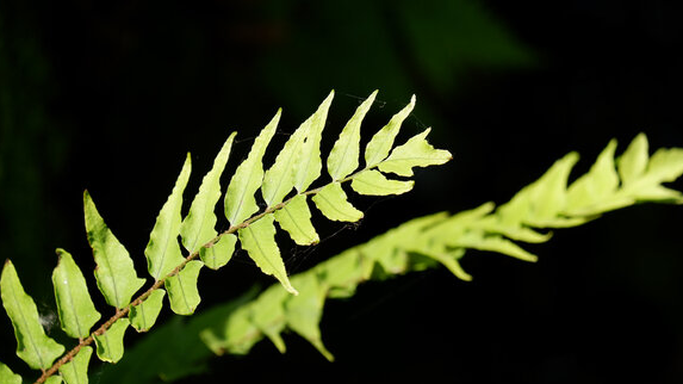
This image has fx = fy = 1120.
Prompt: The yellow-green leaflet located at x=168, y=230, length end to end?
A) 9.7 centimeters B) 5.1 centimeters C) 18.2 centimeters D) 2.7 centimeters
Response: D

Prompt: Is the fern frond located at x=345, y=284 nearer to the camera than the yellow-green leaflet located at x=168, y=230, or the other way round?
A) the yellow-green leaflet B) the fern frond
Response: A

